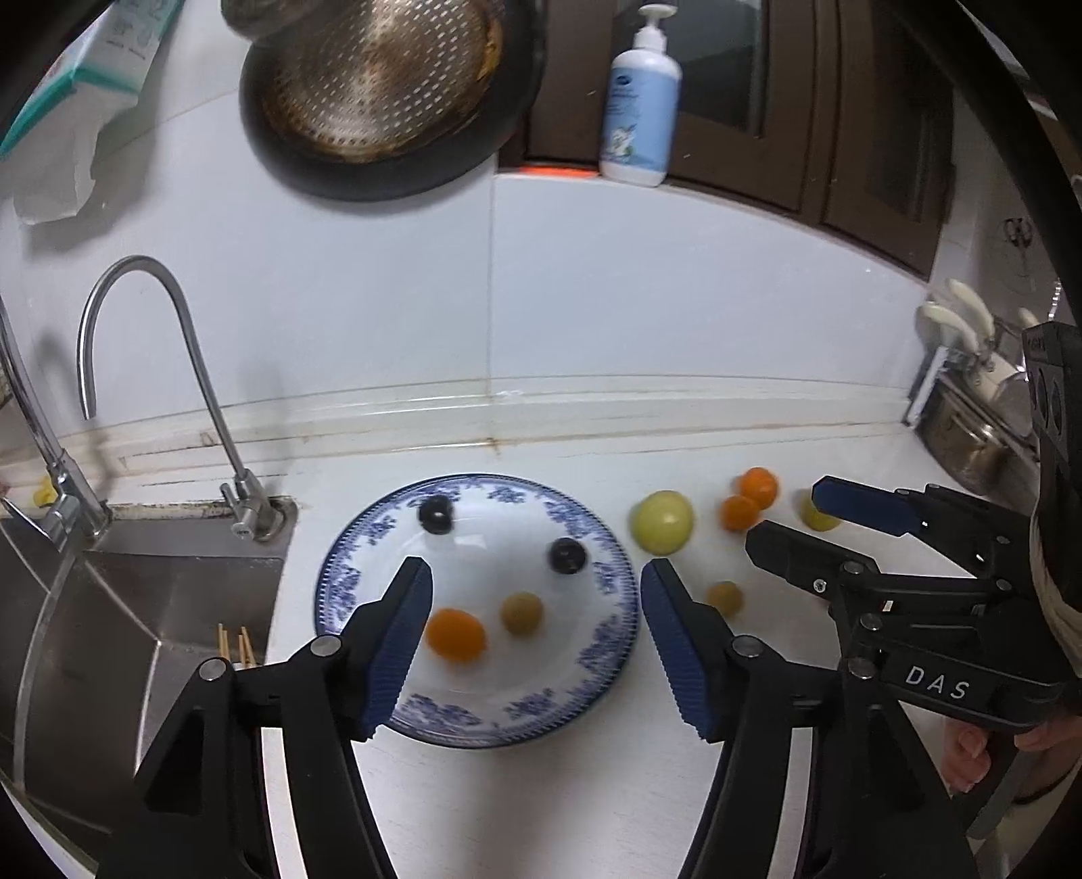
Which appears later when sweeping across the photo from right to left, the curved tap or the small yellow-brown fruit at <521, 614>?
the curved tap
Would shoving the curved tap leftward bring it closer to the middle of the picture?
no
If the picture loses rows of pixels from its bottom, does the small yellow-brown fruit at <521, 614> outlast the curved tap?
no
